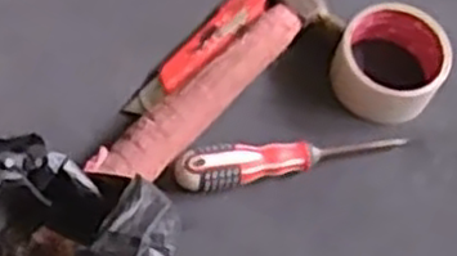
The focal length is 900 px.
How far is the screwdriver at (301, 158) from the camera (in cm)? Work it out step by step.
Opposite edges: (175, 182), (406, 139)
True size across the view ~ 18.3 cm
Size in the image = sqrt((406 - 175)**2 + (182 - 139)**2) = 235 px
Depth = focal length * true size / size in the image = 900 * 18.3 / 235 = 70.1 cm
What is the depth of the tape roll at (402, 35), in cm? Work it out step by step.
Opposite edges: (330, 63), (452, 63)
True size across the view ~ 9.9 cm
Size in the image = 452 - 330 = 122 px
Depth = focal length * true size / size in the image = 900 * 9.9 / 122 = 73.0 cm
